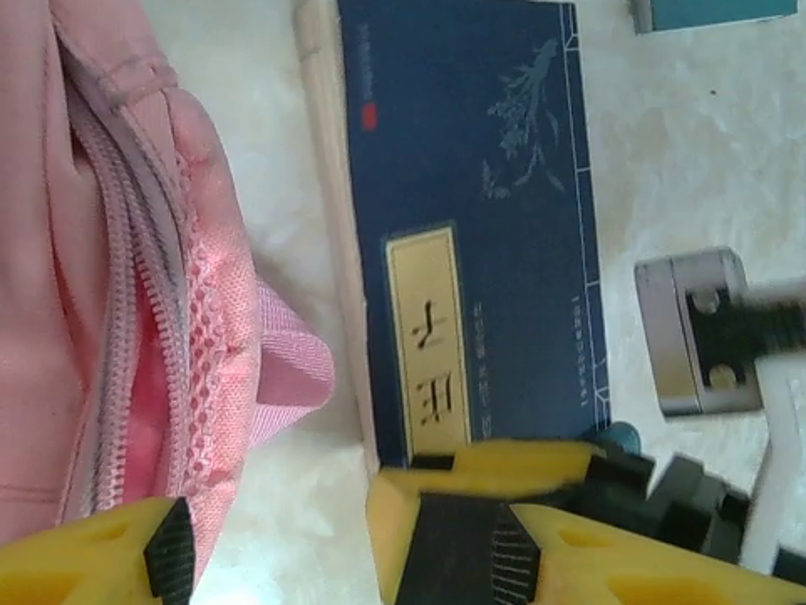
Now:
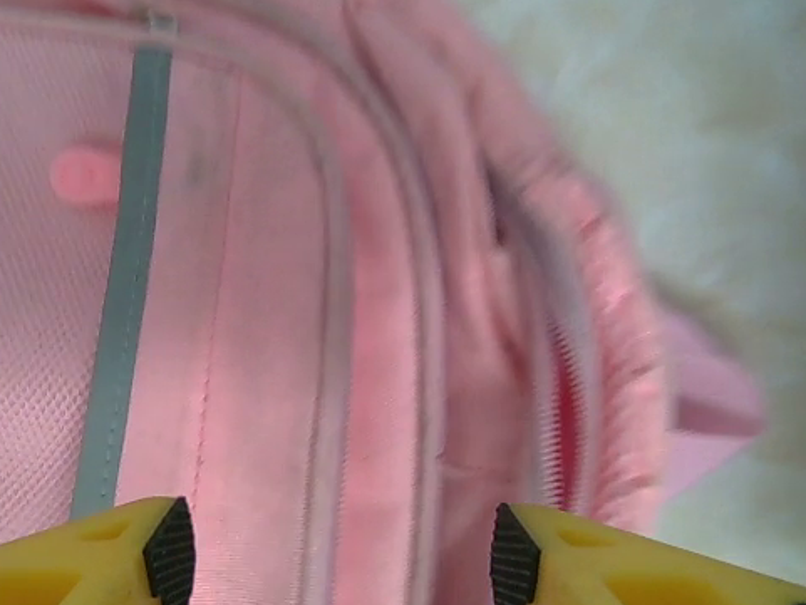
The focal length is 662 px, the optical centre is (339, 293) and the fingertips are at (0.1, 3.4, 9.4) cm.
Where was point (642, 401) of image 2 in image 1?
[229, 386]
